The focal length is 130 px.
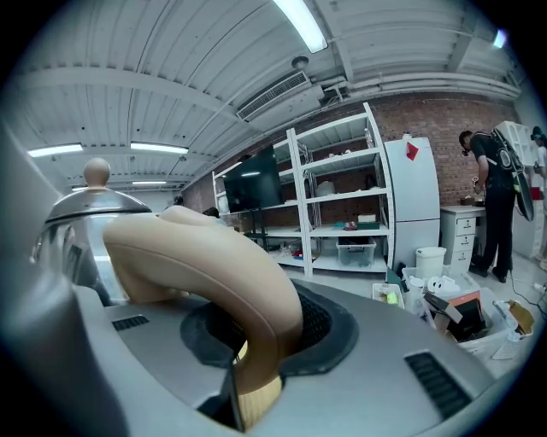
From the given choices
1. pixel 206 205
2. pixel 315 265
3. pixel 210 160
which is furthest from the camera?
pixel 206 205

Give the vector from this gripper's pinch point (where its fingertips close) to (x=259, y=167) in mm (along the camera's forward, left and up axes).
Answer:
(1465, 151, 669)

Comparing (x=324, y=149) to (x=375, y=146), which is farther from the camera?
(x=324, y=149)

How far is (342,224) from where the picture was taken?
5.111 ft

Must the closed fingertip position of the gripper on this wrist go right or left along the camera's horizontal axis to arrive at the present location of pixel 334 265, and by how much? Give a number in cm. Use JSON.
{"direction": "right", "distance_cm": 77.0}

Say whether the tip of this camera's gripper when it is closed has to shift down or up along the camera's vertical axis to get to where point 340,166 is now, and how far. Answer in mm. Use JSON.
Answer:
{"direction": "up", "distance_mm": 729}

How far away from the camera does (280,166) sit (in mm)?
2412

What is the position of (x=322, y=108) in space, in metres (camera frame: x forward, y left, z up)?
(1.680, -0.830, 1.766)

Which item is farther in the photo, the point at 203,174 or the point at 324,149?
the point at 203,174

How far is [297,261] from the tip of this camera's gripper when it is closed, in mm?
1793

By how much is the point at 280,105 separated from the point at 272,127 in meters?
0.636

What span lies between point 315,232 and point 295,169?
2.773 feet

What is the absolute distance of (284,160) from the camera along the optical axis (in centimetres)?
229.6

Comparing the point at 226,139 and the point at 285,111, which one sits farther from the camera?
the point at 226,139

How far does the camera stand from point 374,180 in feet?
4.364

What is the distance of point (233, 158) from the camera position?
3.279 meters

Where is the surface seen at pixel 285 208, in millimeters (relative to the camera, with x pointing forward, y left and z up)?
(2474, -252, 151)

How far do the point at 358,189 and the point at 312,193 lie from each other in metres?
0.717

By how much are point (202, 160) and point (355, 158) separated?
3942 millimetres

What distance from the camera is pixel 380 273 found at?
1.254 meters

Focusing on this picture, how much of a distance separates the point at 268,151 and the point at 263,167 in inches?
8.06

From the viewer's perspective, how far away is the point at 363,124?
3.851ft

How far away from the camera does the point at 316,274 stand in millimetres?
1639

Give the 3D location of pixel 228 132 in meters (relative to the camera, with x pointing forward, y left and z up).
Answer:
(2.668, 1.020, 1.982)

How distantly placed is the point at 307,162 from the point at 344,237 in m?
1.331

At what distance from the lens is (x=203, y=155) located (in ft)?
11.468

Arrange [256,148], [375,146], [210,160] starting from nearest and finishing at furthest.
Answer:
[375,146] → [256,148] → [210,160]
